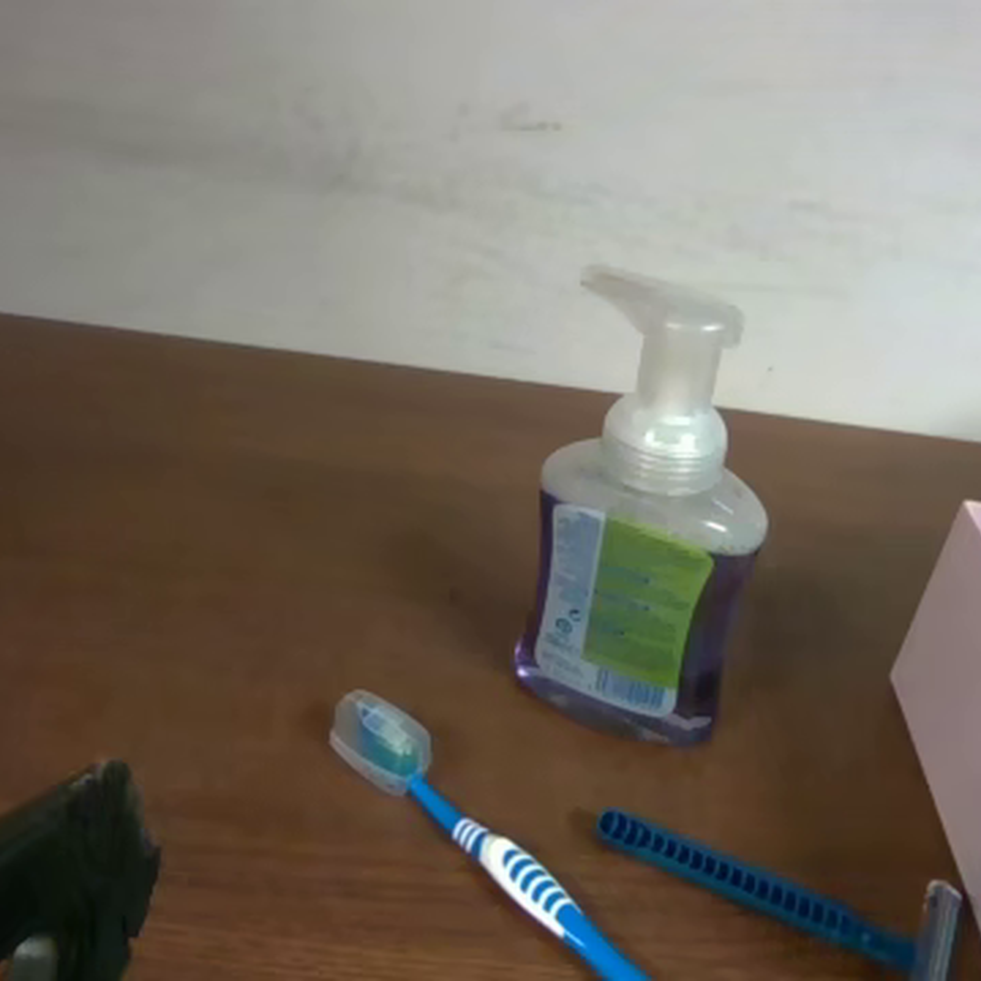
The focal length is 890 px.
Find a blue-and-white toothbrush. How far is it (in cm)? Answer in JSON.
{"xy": [377, 734], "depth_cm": 30.1}
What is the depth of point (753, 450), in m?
0.582
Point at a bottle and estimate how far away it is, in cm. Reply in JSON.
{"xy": [649, 516], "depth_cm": 29.2}
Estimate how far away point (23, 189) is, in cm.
56.9
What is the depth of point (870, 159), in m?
0.550
